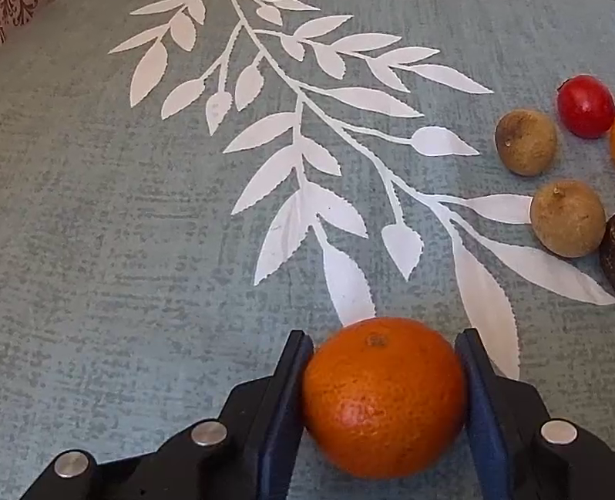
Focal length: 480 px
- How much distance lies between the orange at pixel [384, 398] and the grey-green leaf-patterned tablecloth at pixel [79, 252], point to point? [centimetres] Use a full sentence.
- As the crow flies, the orange at pixel [384, 398] to the grey-green leaf-patterned tablecloth at pixel [79, 252] is 12.7 cm.
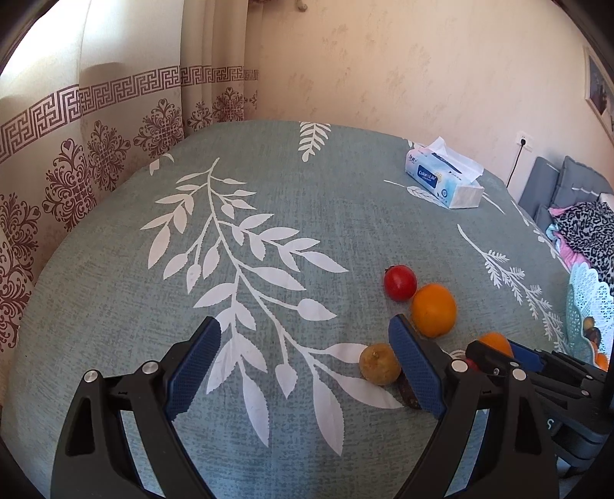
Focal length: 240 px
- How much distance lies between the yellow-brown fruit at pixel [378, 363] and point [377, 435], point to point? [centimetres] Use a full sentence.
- As the crow flies, the yellow-brown fruit at pixel [378, 363] to point [377, 435] is 4.8 cm.
